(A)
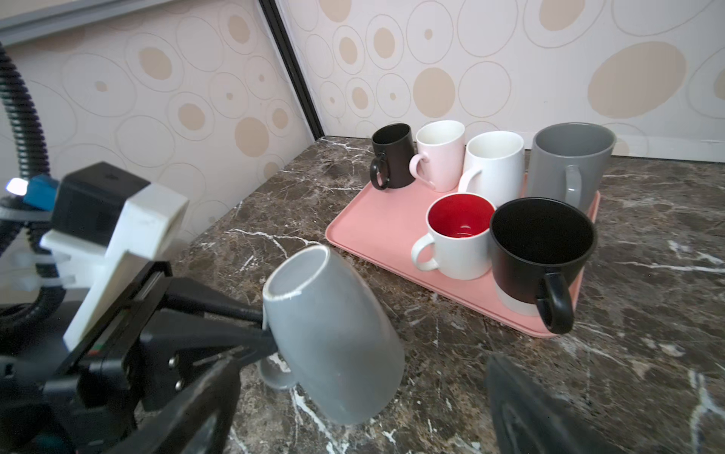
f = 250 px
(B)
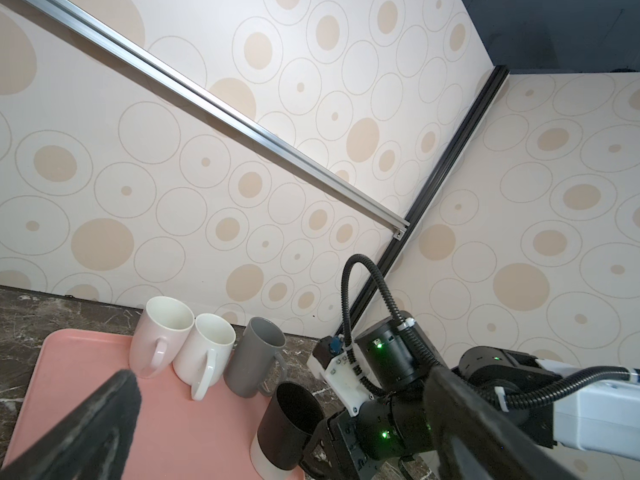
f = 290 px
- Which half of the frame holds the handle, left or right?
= left
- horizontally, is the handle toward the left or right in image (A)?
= right
